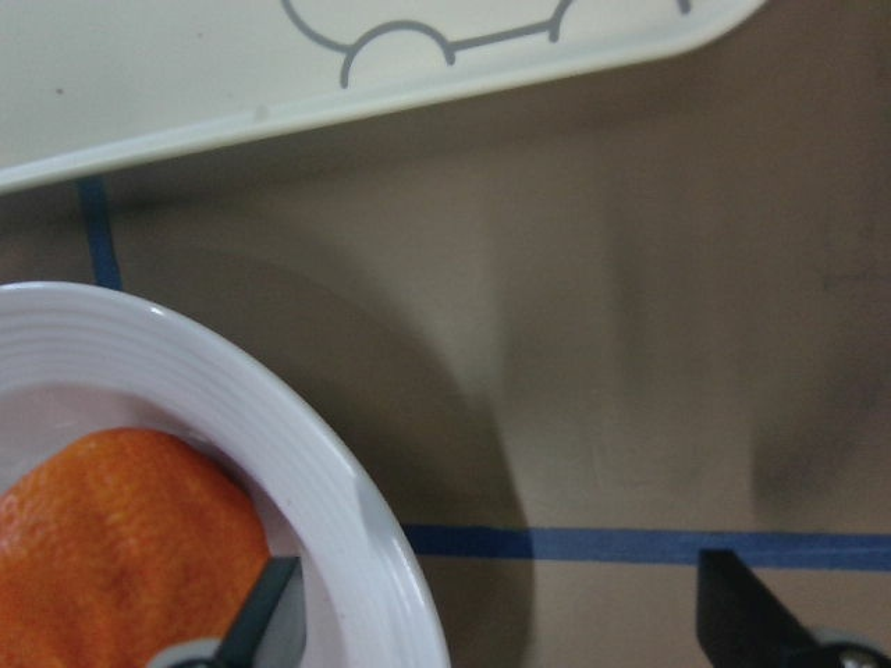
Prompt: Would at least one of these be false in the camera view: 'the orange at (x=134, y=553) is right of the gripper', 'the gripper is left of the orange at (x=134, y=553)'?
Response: Yes

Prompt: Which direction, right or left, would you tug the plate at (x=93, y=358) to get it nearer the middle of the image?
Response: Right

